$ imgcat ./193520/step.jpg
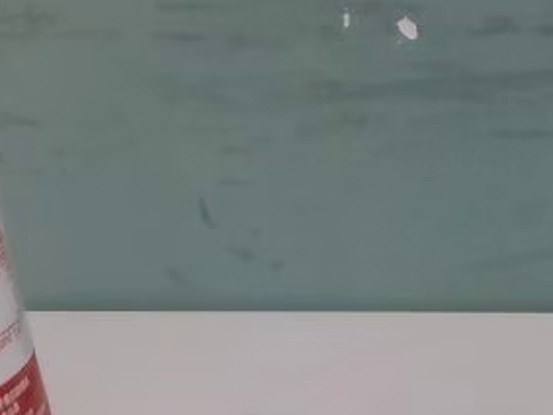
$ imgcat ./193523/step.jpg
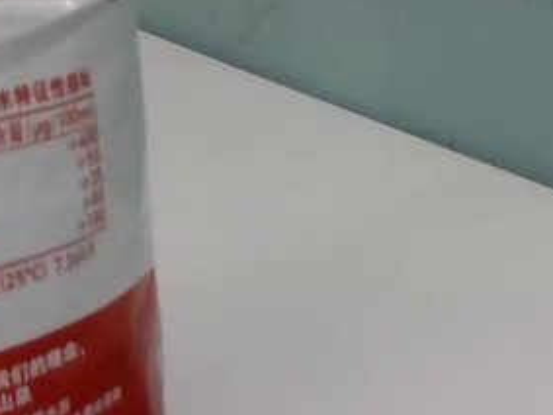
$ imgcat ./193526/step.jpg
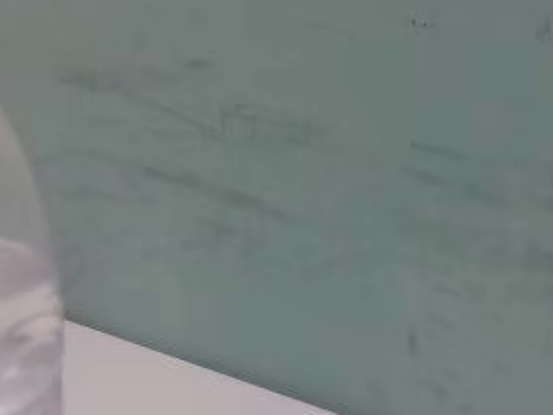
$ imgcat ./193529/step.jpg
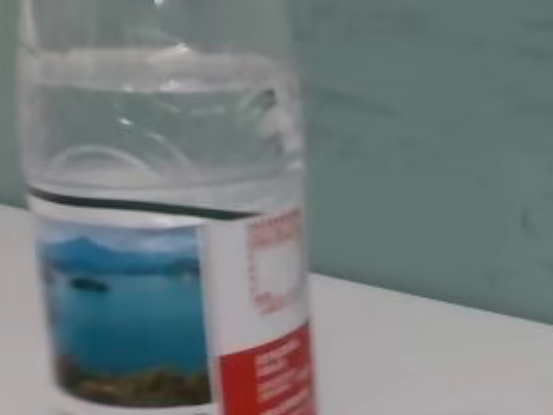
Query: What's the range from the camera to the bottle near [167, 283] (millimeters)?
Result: 258
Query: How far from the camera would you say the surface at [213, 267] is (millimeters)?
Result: 259
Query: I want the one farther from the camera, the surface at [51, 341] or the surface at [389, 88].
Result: surface at [389, 88]
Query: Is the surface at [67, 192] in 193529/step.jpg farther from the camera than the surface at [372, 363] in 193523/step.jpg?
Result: No
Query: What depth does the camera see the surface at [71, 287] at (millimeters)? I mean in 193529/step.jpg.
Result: 266
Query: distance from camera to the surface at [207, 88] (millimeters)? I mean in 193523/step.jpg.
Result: 559
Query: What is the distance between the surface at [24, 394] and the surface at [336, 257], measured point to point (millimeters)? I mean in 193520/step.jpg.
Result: 284
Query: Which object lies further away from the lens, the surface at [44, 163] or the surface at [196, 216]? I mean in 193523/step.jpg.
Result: surface at [196, 216]
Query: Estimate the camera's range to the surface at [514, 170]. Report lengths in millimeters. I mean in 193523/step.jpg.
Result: 455
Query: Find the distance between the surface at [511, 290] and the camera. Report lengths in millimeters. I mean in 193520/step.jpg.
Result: 497
